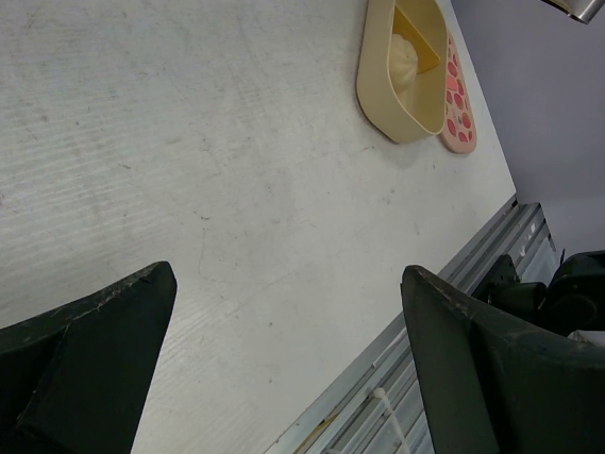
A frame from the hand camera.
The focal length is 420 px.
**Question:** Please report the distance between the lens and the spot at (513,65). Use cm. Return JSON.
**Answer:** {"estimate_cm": 64.5}

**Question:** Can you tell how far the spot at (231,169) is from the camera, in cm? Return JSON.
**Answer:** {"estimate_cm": 29.3}

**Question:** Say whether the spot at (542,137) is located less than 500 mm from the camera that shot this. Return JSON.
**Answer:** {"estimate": false}

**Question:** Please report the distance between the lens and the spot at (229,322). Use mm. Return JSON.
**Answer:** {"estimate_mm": 270}

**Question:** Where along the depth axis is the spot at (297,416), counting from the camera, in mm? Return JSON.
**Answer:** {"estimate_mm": 294}

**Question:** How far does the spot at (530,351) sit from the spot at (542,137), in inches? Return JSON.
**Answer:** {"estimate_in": 27.7}

